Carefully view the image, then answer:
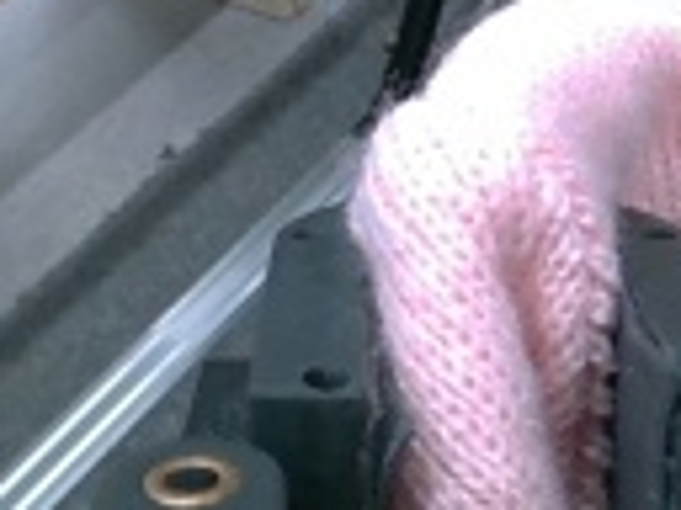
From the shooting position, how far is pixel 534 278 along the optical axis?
0.092 m

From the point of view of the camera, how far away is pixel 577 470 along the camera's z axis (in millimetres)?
91

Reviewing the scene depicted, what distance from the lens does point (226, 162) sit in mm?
1629

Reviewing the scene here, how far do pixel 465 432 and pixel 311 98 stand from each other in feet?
5.300

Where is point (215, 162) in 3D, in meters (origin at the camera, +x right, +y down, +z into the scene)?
(-0.175, -0.132, 1.636)

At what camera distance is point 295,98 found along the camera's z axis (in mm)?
1689

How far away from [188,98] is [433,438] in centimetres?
170.1

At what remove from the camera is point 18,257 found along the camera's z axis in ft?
5.273

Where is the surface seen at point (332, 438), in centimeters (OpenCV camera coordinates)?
(0.0, 1.2, 7.8)

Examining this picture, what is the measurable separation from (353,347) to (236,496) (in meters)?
0.017

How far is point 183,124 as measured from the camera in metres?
1.716

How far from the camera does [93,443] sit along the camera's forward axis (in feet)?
4.449

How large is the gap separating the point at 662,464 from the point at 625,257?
2.1 centimetres

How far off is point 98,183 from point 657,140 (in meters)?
1.599

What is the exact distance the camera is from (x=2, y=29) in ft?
6.622

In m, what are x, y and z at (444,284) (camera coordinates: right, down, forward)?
(0.008, 0.002, 0.089)

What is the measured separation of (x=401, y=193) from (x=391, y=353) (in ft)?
0.045

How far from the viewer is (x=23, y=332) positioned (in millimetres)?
1503
